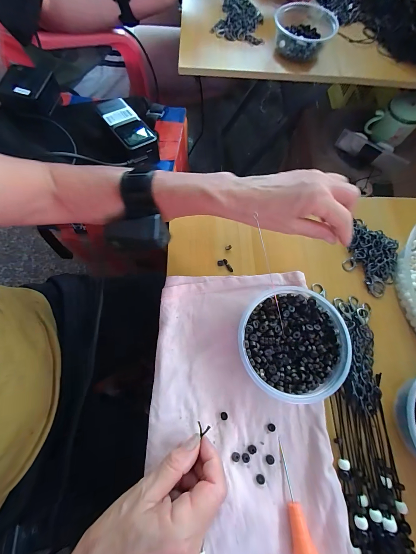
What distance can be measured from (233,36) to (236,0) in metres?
0.106

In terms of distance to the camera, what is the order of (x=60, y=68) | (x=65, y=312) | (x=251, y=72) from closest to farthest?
(x=65, y=312)
(x=251, y=72)
(x=60, y=68)

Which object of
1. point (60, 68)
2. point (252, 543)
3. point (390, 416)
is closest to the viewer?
point (252, 543)

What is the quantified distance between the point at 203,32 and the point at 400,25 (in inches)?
14.87

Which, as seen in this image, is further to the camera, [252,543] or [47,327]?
[47,327]

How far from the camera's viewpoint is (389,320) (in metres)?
0.311

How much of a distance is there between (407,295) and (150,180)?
0.327 metres

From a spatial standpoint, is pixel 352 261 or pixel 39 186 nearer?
pixel 39 186

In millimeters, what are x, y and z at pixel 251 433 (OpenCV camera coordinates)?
(45, 162, 259)

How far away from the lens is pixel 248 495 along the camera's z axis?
23.9cm

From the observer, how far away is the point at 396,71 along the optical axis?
475 millimetres

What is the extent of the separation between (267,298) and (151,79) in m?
0.713

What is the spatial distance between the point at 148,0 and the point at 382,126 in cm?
54.8

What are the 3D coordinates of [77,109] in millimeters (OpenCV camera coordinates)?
(-247, -316, 473)

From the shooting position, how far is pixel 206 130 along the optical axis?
997 mm

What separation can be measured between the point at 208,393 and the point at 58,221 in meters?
0.263

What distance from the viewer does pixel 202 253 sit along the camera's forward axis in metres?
0.327

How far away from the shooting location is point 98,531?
0.640 feet

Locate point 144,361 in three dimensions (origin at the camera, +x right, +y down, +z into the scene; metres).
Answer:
(-0.122, 0.162, 0.483)

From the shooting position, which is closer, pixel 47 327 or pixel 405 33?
pixel 47 327

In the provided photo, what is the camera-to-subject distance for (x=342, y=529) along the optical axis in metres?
0.225

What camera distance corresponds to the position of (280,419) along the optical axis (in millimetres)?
266

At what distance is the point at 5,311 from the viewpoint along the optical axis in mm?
331
